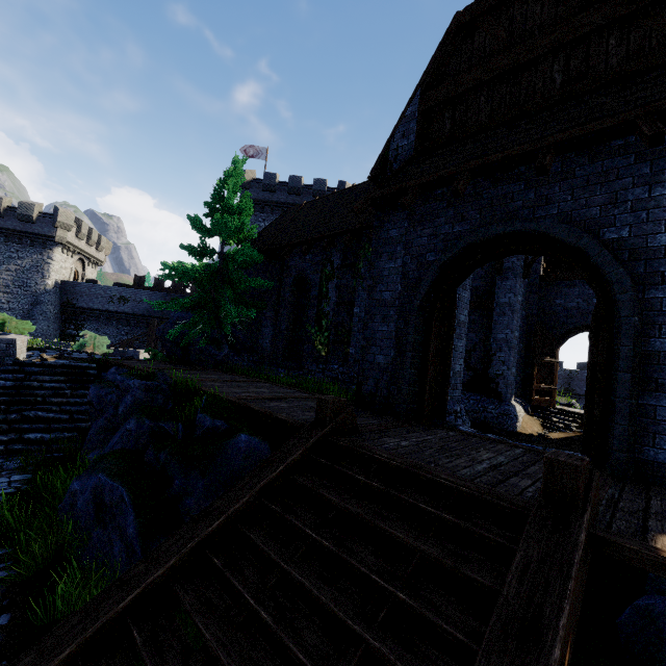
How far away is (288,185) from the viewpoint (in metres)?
33.4

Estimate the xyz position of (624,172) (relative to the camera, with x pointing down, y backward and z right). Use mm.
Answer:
(-2423, -5020, 4400)

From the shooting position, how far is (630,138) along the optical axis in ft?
16.5

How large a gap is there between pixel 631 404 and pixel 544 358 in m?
11.5

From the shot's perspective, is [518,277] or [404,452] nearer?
[404,452]

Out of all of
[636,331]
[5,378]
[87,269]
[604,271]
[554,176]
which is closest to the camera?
[636,331]

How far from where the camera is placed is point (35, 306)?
32.0 m

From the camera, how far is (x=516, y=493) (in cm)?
349

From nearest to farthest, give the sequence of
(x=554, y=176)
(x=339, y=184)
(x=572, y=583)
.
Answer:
1. (x=572, y=583)
2. (x=554, y=176)
3. (x=339, y=184)

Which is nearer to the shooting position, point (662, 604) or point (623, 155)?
point (662, 604)

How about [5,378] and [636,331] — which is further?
[5,378]

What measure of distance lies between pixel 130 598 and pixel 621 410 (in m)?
6.12

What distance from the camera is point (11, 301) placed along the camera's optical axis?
3169cm

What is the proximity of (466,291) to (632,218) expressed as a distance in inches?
205

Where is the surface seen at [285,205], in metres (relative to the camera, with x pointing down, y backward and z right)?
(-12.97, -33.88, -4.82)

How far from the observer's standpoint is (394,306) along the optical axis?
7555 mm

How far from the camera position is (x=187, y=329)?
13.8m

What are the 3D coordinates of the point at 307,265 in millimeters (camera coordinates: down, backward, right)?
(-2968, -14727, -1128)

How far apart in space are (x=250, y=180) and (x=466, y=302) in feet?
100

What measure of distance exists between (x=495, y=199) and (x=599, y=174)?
155 cm

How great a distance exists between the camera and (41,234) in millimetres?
32031

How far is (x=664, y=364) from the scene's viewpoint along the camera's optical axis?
4.48 meters

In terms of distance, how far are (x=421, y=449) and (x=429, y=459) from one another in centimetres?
50
